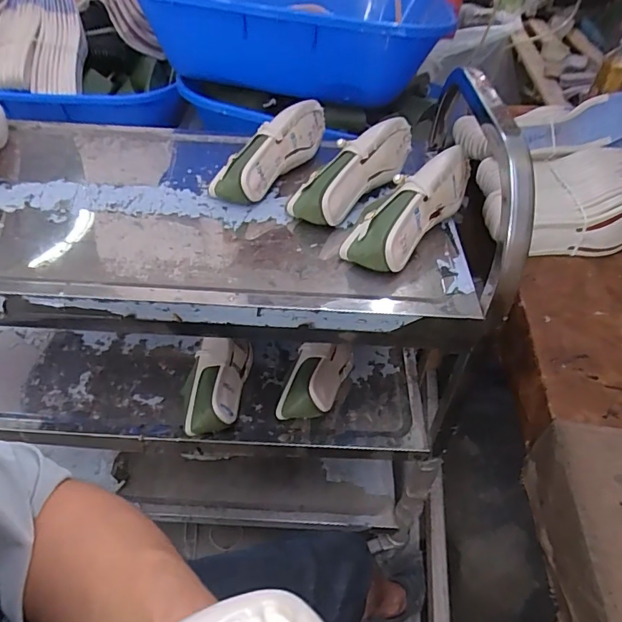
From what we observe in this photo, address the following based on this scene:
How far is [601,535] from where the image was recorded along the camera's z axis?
382 millimetres

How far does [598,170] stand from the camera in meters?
0.670

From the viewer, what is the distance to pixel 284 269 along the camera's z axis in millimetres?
570

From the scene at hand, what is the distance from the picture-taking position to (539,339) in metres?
0.540

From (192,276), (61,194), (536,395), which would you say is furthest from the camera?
(61,194)

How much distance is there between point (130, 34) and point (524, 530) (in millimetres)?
1483

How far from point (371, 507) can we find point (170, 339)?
49.6 cm

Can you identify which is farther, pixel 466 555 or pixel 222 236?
pixel 466 555

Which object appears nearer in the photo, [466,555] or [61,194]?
[61,194]

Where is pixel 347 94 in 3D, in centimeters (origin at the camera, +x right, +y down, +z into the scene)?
(7.1, -42.9, 93.6)

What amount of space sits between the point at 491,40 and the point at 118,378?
1.392 meters

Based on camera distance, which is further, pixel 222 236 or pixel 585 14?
pixel 585 14

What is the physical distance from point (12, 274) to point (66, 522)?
373 millimetres

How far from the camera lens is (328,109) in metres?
0.891

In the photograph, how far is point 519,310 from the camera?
58.5 centimetres

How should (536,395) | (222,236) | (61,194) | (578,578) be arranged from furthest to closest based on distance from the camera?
1. (61,194)
2. (222,236)
3. (536,395)
4. (578,578)

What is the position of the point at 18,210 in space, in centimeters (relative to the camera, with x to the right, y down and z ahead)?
(-40.3, -13.8, 65.3)

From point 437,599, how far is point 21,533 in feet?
2.538

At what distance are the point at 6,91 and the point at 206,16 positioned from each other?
1.509 feet

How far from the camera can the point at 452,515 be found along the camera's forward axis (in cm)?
107.0

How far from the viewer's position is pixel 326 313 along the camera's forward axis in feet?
1.686

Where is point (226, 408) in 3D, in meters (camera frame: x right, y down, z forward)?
(-0.124, 0.144, 0.699)

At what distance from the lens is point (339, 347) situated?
78.1 cm
